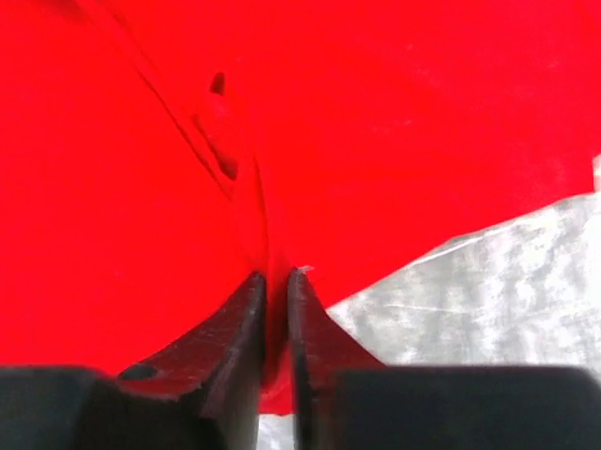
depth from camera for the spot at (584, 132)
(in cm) Looks like 22.6 centimetres.
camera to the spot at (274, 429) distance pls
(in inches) That's 9.1 inches.
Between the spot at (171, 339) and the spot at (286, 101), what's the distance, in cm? That's roughly 11.4 centimetres.
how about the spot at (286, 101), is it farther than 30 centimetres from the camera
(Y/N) N.
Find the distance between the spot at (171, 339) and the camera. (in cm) 21.3 centimetres from the camera.
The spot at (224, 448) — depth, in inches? The spot at (224, 448) sits about 3.2 inches away.
